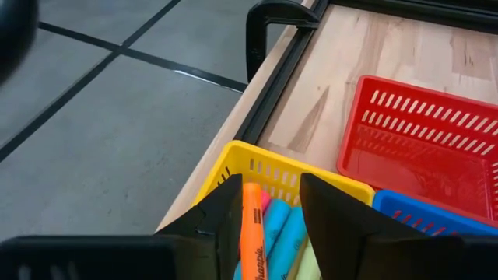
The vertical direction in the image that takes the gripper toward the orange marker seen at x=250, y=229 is down.
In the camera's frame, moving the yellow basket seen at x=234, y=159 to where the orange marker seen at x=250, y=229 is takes 13 mm to the right, 49 mm down and 22 mm back.
